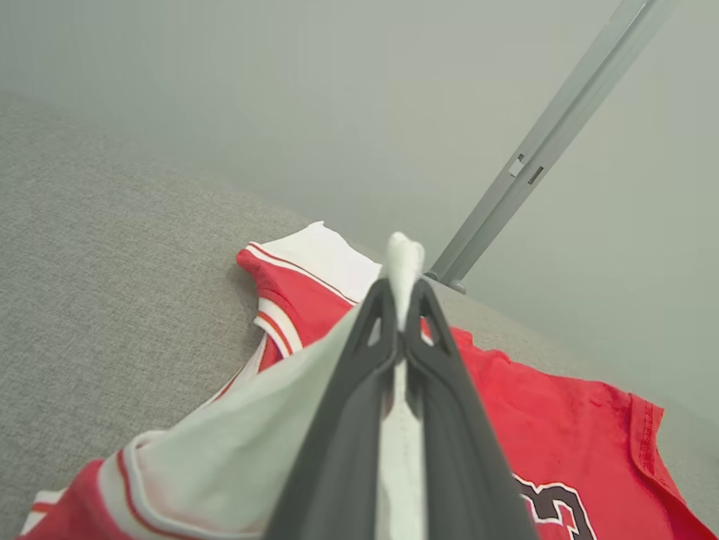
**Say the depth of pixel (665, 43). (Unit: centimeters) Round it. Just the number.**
52

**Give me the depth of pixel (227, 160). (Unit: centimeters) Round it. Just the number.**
66

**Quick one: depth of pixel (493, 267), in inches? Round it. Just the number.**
29

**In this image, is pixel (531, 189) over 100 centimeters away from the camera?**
No.

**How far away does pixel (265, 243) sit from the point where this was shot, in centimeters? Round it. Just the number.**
33

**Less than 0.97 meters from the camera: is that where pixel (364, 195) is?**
Yes.

